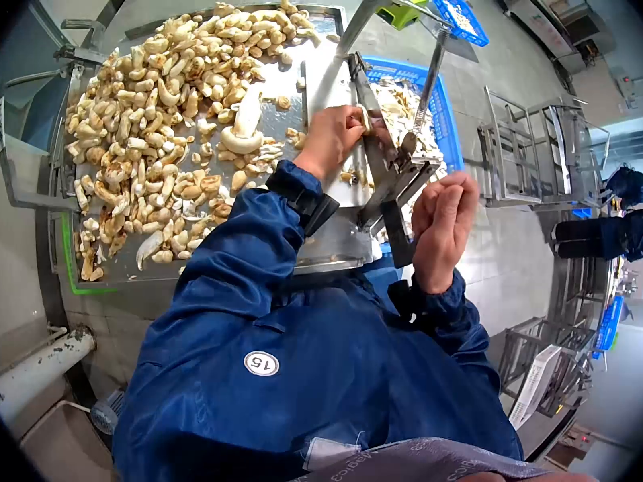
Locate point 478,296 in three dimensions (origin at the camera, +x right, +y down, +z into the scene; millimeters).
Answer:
(1097, 398, 1451)

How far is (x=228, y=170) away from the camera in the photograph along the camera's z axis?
1.263 ft

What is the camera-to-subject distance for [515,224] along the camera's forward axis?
1.40 metres

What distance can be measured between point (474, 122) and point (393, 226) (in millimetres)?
1713

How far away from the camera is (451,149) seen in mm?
682

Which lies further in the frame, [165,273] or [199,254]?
[165,273]

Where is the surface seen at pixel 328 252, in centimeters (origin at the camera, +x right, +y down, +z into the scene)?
(1.3, 2.1, 43.1)

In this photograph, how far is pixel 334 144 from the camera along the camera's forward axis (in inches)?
12.79

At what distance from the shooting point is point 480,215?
1.39 metres

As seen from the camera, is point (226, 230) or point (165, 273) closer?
point (226, 230)

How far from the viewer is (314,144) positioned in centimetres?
33.5

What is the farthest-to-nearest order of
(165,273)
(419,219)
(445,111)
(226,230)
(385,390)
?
(445,111) → (165,273) → (226,230) → (419,219) → (385,390)

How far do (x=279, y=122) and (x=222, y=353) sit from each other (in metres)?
0.37

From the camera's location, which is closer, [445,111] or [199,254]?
[199,254]

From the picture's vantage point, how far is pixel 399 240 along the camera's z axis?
1.134 ft

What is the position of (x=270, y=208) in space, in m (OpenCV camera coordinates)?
(-0.060, -0.038, 0.290)

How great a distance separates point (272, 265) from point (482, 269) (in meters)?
1.63

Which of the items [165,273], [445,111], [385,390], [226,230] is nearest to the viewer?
[385,390]

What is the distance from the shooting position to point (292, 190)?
32.0 cm

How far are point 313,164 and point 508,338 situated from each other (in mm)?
2182

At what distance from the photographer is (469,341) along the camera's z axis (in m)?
0.30

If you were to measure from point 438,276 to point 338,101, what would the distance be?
354mm

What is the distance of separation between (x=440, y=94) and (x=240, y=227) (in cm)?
77.7
